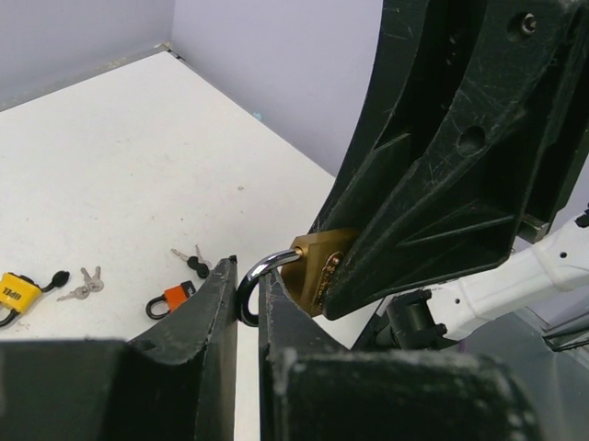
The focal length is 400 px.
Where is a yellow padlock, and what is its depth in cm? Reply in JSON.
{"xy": [17, 291], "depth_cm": 49.1}
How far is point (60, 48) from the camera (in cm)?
73.4
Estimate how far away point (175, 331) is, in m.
0.083
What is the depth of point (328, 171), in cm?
87.8
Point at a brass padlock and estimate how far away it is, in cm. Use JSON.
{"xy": [324, 247], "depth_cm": 14.5}
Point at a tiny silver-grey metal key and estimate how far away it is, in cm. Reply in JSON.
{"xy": [80, 293], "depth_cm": 53.8}
